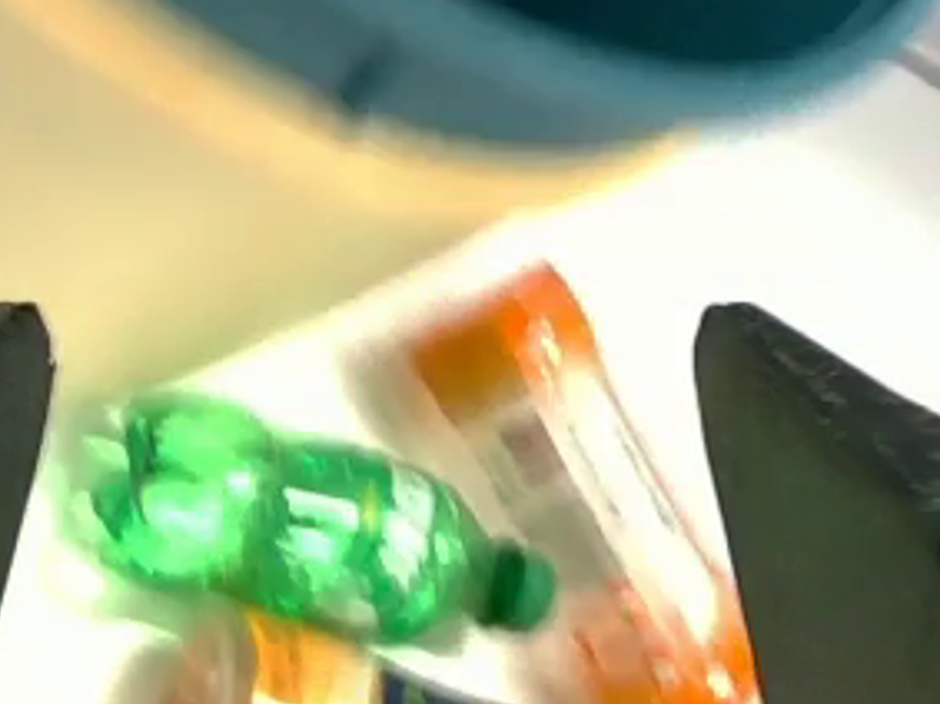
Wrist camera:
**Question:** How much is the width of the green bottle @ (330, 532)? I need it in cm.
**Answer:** About 5.3 cm across.

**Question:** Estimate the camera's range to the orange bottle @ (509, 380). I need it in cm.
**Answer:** The orange bottle @ (509, 380) sits about 45.9 cm away.

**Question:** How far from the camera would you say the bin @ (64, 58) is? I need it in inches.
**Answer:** Looks like 8.6 in.

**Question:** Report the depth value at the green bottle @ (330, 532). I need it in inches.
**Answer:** The camera is 15.5 in from the green bottle @ (330, 532).

